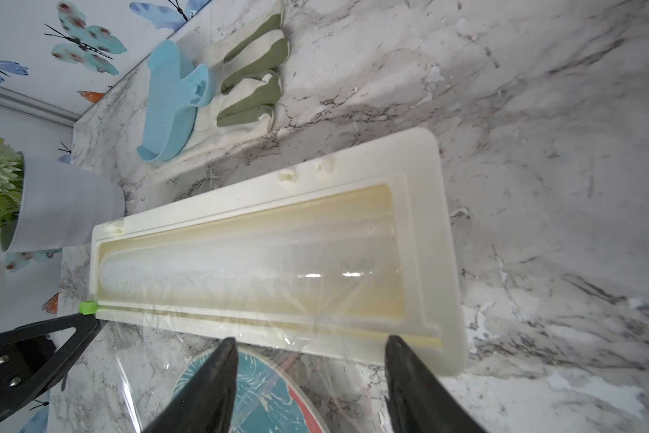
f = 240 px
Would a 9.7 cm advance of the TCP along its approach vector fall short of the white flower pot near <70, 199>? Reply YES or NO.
YES

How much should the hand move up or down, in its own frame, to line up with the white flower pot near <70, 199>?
The gripper should go 4.3 cm down.

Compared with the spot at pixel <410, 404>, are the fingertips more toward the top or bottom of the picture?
The fingertips are closer to the top edge than the spot at pixel <410, 404>.

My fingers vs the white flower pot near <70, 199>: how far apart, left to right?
Maybe 32.3 cm to the left.

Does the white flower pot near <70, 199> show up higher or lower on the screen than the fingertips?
In the 2D image, the white flower pot near <70, 199> appears higher than the fingertips.

